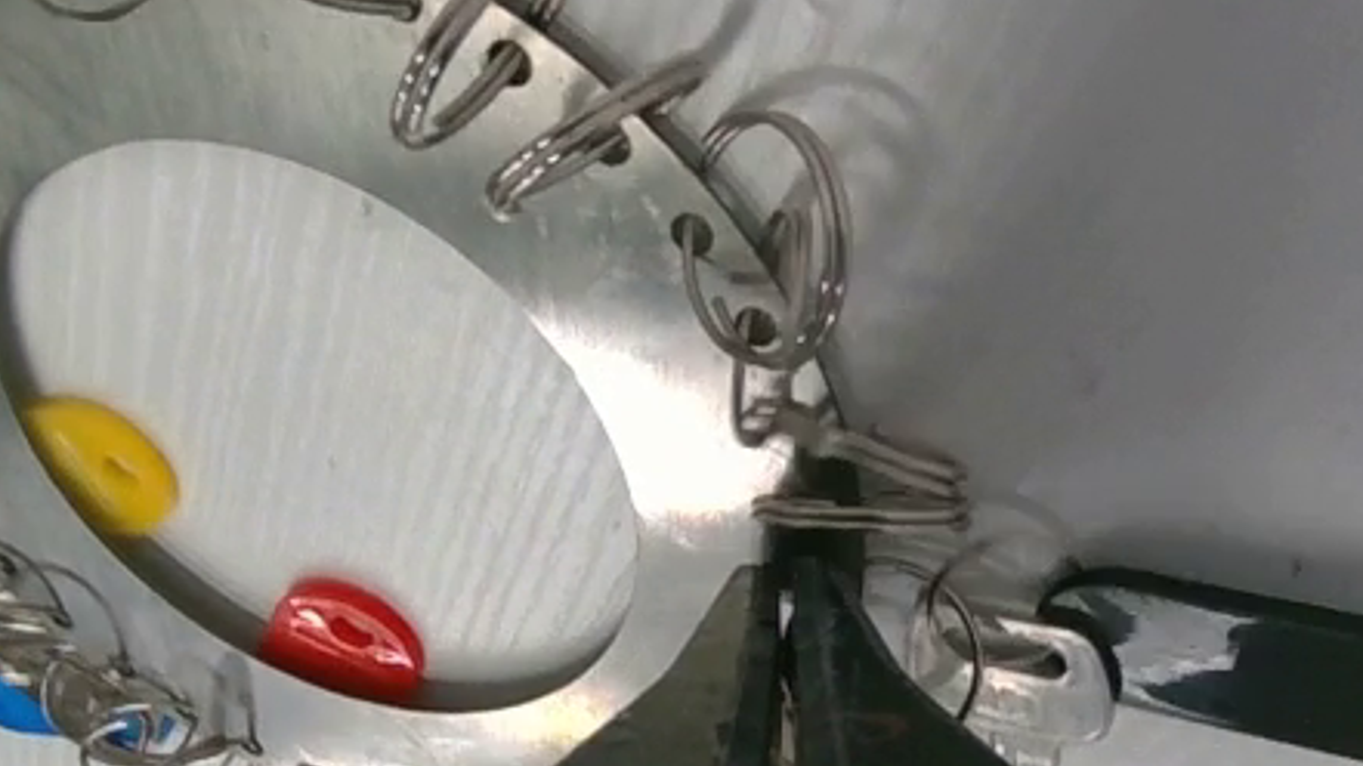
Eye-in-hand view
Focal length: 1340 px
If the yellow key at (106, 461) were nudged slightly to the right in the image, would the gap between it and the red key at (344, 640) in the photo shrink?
Yes
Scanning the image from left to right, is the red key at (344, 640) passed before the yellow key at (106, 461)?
No
